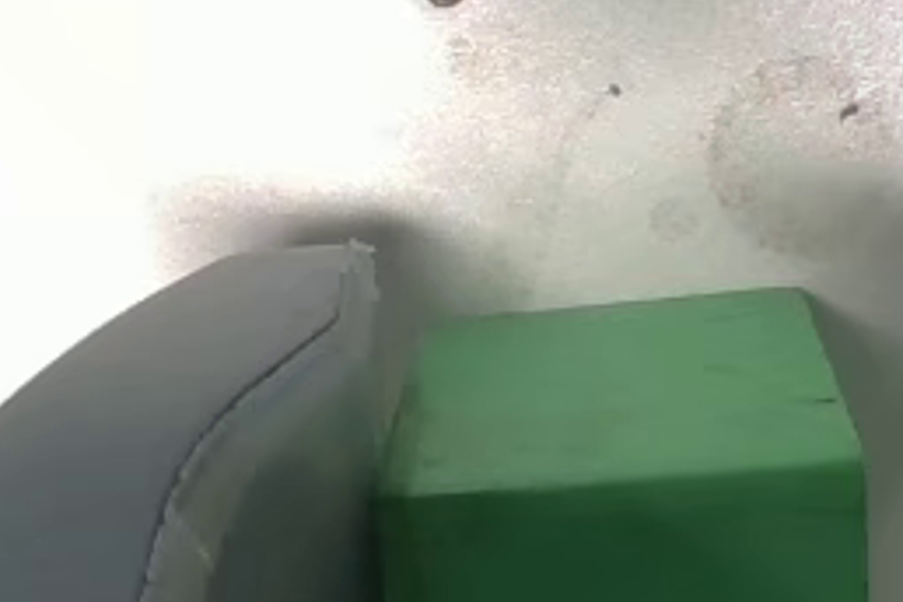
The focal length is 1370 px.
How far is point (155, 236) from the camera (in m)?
0.15
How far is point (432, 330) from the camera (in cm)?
14.5
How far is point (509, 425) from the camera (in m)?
0.12
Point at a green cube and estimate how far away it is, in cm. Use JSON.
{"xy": [631, 544], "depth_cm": 11.2}
